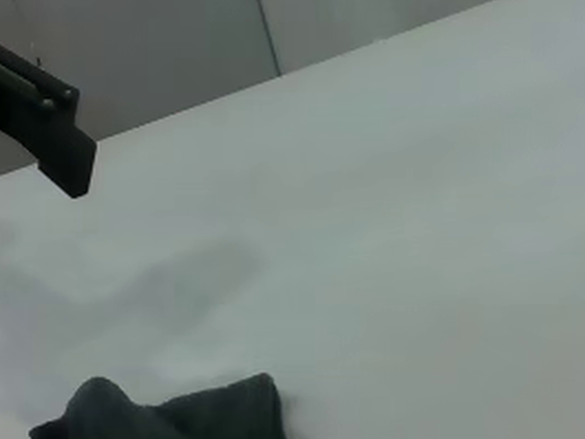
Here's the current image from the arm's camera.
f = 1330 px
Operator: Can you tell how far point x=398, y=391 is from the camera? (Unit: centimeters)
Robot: 50.6
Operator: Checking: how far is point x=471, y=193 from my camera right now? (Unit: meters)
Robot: 0.634
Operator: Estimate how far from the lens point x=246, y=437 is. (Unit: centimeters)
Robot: 47.8
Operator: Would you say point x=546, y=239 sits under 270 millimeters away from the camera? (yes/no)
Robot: no
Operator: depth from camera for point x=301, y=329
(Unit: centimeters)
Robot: 56.0
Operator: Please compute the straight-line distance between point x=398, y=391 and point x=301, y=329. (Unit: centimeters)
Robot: 6.8
